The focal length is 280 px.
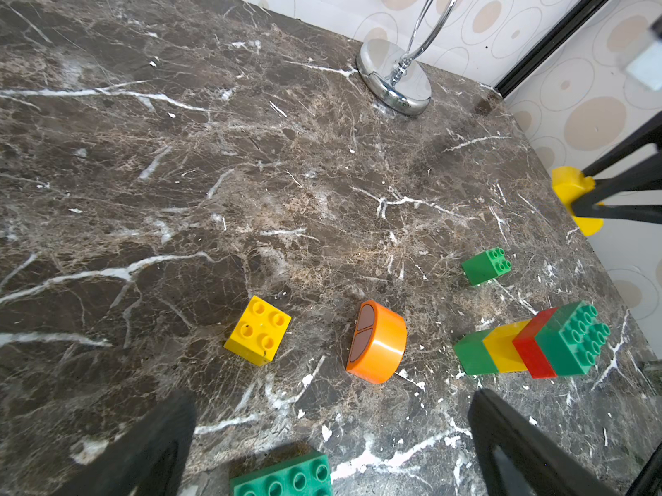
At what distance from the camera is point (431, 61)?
62.7 centimetres

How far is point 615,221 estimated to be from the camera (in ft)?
1.952

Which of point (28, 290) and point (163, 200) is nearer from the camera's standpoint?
point (28, 290)

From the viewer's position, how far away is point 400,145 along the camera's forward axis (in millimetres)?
420

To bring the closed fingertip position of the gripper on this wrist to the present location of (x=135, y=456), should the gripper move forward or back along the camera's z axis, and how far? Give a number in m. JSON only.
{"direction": "back", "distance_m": 0.028}

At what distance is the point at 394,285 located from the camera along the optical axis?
30.6 centimetres

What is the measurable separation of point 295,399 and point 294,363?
24 millimetres

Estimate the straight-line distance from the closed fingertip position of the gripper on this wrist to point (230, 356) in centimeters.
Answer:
13.9

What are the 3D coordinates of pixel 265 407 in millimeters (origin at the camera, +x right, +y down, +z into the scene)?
(-49, 111, 206)

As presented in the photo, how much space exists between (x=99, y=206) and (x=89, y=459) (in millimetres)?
157

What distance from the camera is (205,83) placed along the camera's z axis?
11.92 inches

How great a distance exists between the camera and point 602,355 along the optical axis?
1.418ft

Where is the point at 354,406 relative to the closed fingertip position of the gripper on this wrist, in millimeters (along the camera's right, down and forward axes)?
(20, 75, 139)

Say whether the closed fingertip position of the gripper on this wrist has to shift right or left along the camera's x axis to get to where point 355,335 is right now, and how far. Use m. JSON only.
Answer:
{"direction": "right", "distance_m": 0.022}

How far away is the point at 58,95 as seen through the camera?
230 mm

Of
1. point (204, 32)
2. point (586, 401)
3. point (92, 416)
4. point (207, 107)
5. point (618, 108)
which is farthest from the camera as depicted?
point (618, 108)

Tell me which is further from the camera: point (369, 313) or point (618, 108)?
point (618, 108)

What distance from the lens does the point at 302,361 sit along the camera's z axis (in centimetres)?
23.1

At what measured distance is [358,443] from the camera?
22.5cm

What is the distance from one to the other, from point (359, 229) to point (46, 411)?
273mm

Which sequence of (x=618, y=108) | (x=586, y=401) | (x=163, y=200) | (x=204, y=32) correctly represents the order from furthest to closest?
(x=618, y=108) > (x=586, y=401) > (x=204, y=32) > (x=163, y=200)

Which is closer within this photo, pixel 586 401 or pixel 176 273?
pixel 176 273

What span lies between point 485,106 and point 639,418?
58.7 centimetres

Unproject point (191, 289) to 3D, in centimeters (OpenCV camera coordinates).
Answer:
(-10.9, 3.0, 21.6)

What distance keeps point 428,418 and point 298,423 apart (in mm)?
127

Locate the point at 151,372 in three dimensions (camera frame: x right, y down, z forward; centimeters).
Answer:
(-12.0, 7.8, 18.5)

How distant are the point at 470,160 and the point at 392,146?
0.179 m
